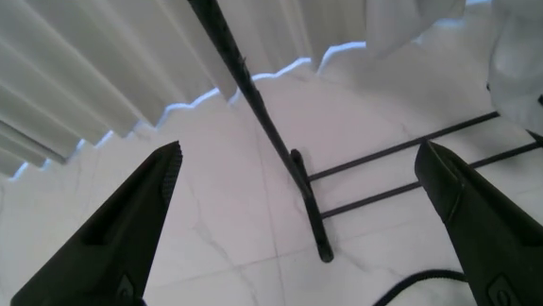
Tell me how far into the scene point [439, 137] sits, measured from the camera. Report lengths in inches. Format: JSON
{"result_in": 38.8}

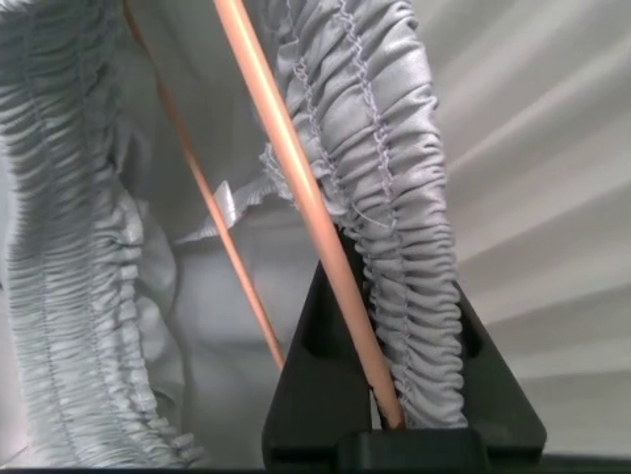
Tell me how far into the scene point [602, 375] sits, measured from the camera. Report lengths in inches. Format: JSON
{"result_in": 38.5}

